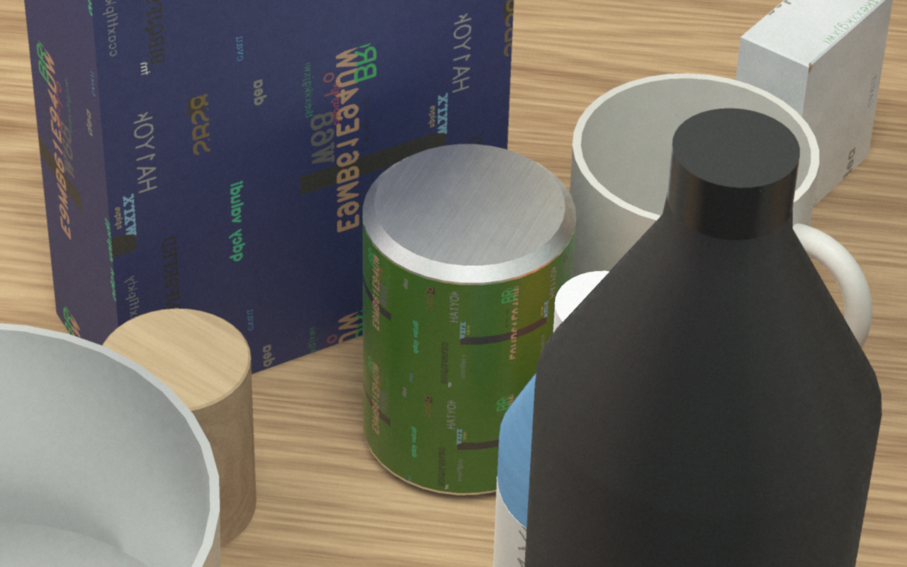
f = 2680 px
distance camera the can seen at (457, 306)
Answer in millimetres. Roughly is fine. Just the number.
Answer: 908
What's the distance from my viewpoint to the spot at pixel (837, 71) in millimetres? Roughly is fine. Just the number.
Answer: 1058
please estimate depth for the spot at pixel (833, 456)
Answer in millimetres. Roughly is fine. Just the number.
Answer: 654
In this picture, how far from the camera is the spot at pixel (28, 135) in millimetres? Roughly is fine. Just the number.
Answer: 1126
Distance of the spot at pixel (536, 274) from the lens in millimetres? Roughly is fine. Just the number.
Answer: 908
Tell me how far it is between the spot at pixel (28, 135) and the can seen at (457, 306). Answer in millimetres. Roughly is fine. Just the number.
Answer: 291
